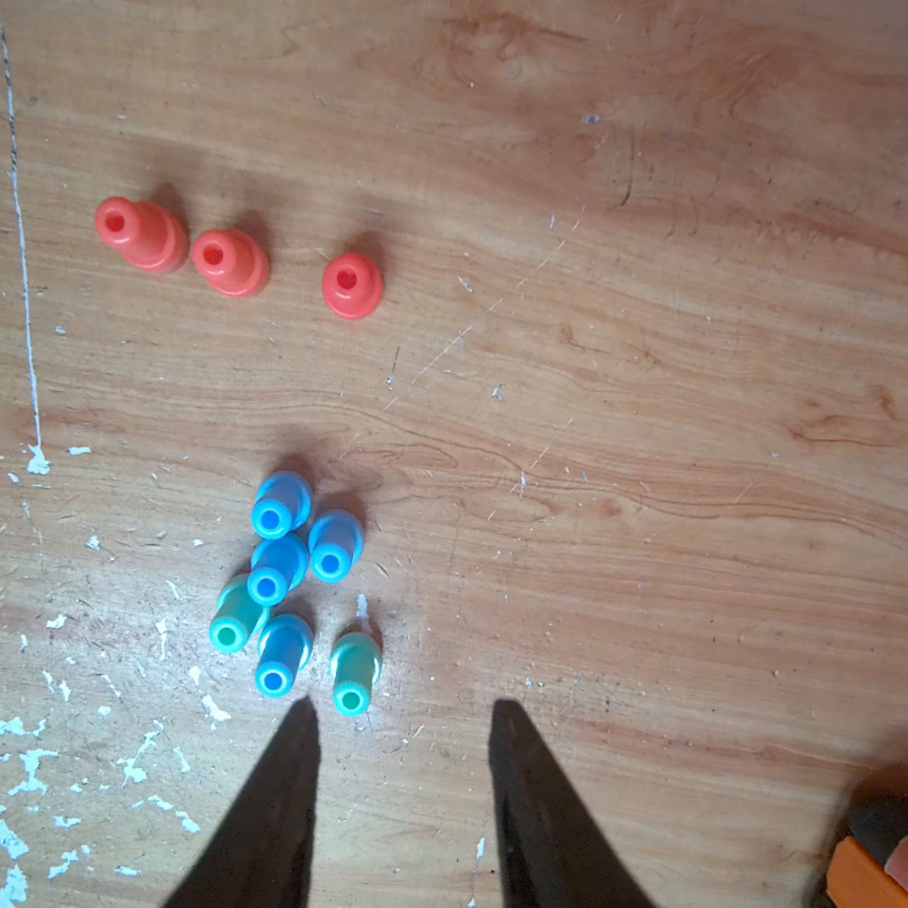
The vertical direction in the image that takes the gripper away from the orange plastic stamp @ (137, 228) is down.
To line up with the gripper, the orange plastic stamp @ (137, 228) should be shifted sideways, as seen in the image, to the right.
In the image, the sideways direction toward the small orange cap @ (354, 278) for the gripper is left.
